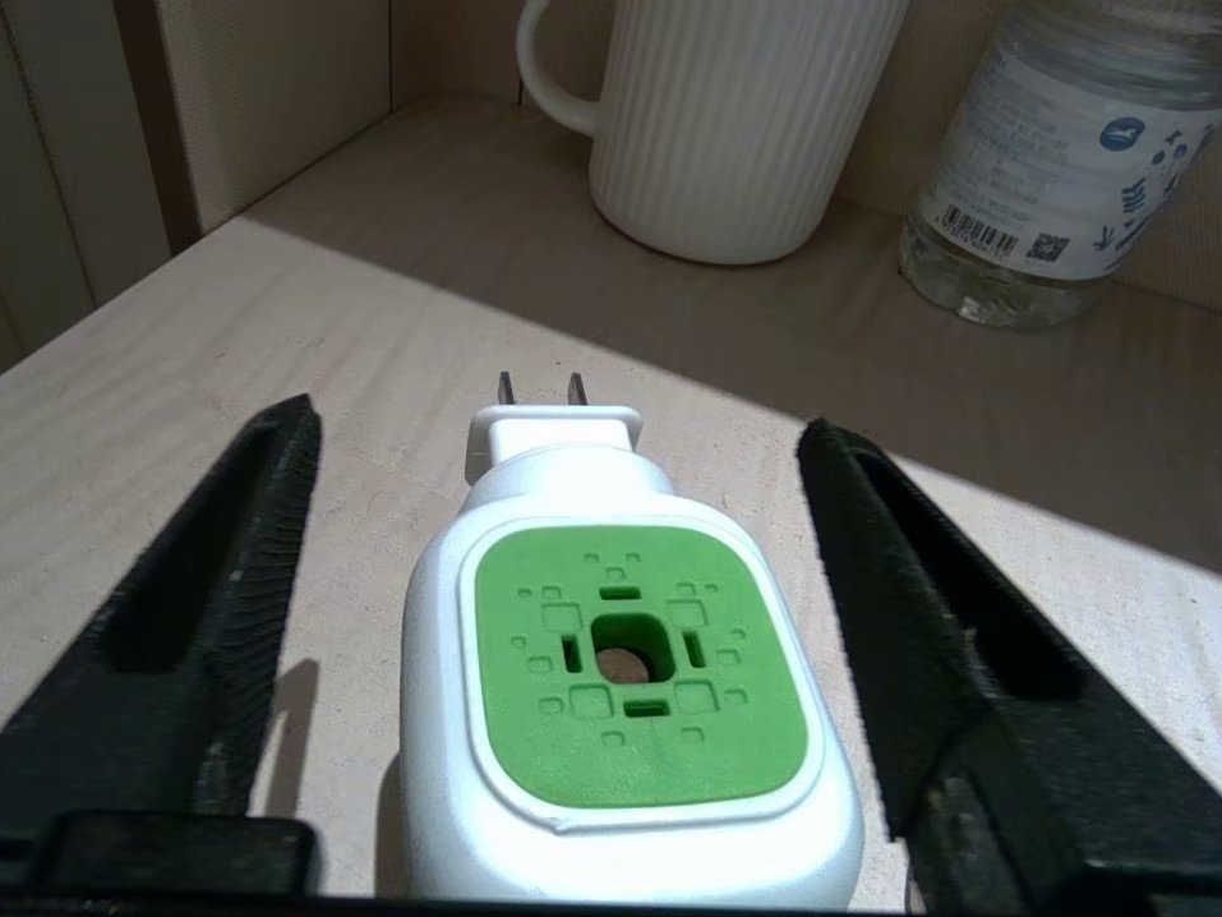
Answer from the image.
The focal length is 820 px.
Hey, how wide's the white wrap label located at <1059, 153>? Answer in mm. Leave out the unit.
65
